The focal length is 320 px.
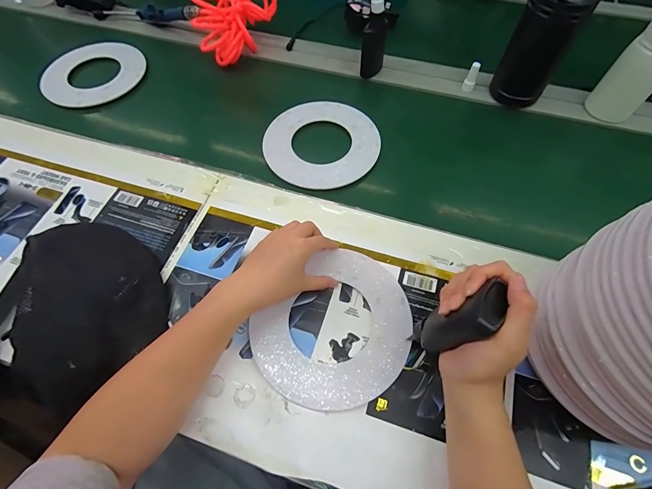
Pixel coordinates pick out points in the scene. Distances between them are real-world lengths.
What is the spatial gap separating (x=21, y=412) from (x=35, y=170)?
385mm

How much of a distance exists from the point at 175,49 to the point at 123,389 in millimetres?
613

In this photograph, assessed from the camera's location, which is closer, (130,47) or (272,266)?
(272,266)

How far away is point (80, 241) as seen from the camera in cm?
44.5

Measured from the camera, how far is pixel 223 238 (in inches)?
18.21

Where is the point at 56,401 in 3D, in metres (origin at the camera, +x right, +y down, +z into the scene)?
(-0.300, 0.175, 0.366)

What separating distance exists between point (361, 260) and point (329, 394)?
0.169 m

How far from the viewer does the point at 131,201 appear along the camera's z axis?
49.8cm

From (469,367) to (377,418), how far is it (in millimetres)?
143

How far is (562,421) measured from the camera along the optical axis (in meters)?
0.353

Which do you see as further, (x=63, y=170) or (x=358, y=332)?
(x=63, y=170)

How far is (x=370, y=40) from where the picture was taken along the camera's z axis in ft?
1.925

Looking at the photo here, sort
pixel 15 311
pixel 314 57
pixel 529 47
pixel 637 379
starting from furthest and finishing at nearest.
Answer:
pixel 314 57
pixel 529 47
pixel 15 311
pixel 637 379

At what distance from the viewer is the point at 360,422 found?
1.160 ft

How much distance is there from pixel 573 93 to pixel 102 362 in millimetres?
857

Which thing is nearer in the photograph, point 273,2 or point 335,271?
point 335,271

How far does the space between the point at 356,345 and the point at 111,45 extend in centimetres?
77.6

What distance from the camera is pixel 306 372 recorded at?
374 mm

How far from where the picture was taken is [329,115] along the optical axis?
22.72 inches

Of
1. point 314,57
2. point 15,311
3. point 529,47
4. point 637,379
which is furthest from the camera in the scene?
point 314,57

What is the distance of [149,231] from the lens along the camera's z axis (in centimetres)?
47.4

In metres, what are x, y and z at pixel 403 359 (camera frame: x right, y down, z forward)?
(0.089, 0.133, 0.375)

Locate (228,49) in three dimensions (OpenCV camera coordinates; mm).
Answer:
(-186, -374, 623)
